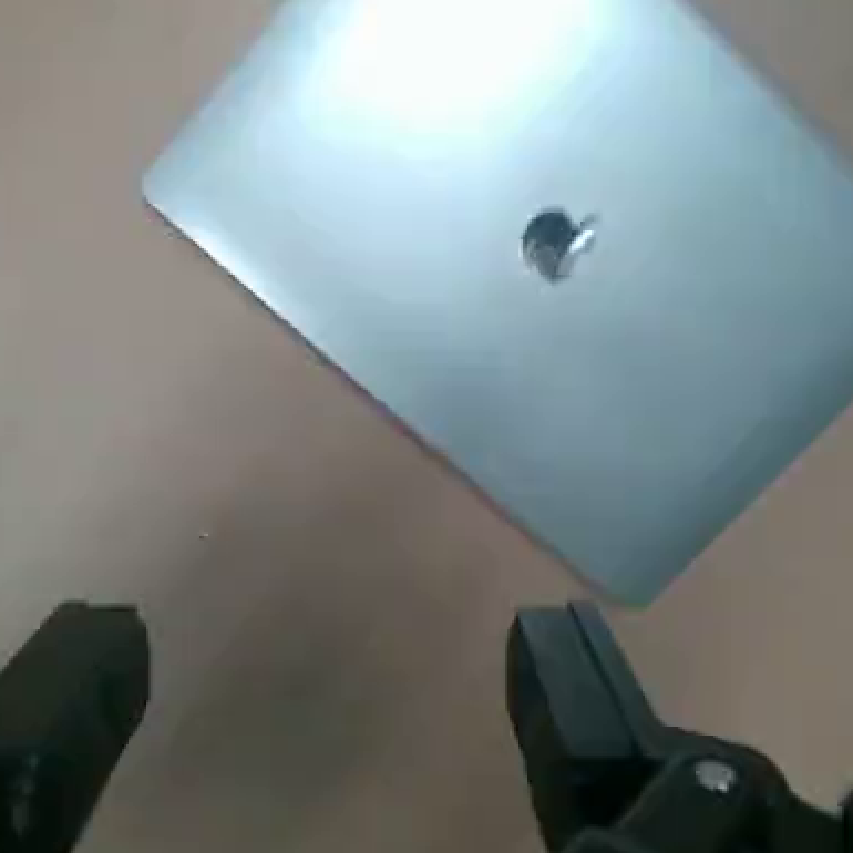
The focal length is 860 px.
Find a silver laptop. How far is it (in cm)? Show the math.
Position in the image: (488, 162)
Edges: (373, 393), (717, 38)
Size in pixels = √((717 − 373)² + (393 − 38)²) = 494 px
Real size ≈ 21.2 cm
Distance from the camera = focal length × real size ÷ size in pixels = 860 × 21.2 ÷ 494 = 36.9 cm
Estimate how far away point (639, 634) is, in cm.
41.5
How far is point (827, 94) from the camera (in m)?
0.366
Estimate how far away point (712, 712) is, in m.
0.423
